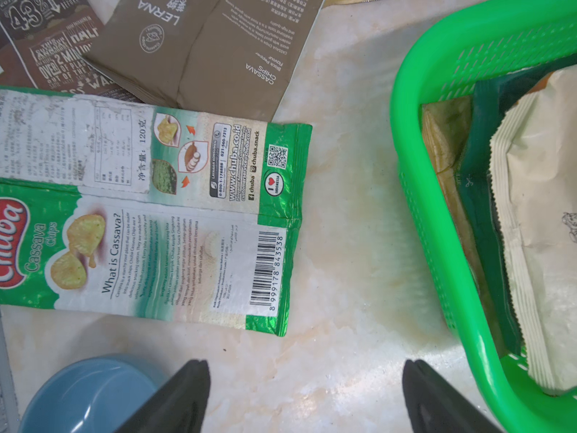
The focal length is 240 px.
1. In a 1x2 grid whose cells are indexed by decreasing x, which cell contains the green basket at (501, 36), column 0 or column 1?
column 0
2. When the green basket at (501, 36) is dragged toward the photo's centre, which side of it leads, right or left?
left
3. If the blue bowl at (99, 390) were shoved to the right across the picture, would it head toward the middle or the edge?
the middle
